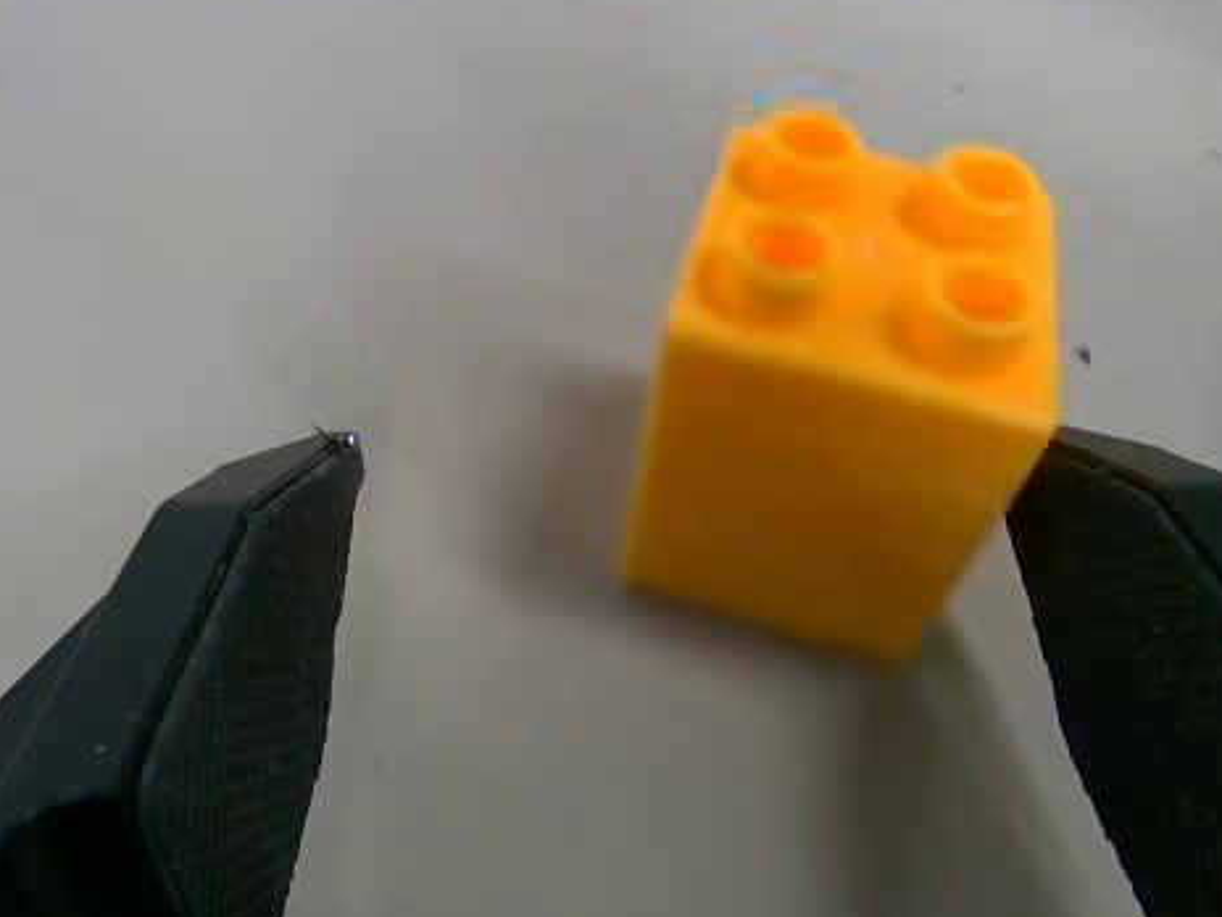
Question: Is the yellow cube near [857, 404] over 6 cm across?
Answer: no

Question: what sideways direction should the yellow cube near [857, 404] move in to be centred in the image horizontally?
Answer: left

